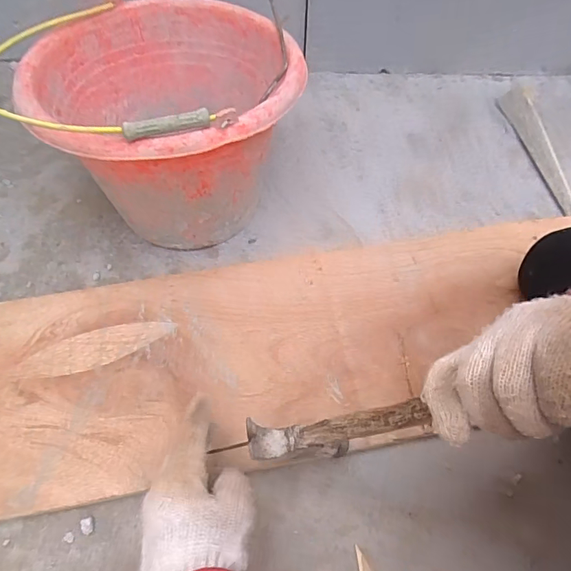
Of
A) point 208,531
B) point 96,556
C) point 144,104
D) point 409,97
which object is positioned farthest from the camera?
point 409,97

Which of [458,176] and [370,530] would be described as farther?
[458,176]

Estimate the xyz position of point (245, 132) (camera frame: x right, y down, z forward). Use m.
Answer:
(-0.037, -0.140, 0.421)

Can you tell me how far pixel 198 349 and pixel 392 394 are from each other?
0.700 ft

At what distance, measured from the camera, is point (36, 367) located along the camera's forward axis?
1.543ft

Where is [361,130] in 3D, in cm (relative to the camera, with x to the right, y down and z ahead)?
(12.2, -24.6, 73.0)

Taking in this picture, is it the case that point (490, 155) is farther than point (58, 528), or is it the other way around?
point (490, 155)

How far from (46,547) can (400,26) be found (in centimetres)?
85.8

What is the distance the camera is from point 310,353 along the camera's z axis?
1.590 feet

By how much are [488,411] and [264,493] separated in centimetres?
25.7

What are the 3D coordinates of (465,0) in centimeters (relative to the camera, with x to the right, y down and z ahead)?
(27.8, -43.8, 72.0)

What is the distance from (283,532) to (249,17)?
562 mm

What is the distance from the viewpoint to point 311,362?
0.478m

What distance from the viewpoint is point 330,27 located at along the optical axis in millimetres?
762

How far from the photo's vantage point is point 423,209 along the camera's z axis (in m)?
0.629

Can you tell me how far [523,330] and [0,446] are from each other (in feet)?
1.528

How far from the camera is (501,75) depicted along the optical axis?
2.671 feet

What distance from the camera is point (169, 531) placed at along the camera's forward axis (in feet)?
0.905

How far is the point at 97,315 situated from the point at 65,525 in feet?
0.705

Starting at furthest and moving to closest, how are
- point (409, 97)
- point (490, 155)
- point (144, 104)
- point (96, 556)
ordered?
point (409, 97) > point (490, 155) > point (144, 104) > point (96, 556)

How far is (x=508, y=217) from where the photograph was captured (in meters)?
0.624

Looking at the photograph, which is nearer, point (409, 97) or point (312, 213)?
point (312, 213)

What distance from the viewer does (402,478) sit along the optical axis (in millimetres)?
428
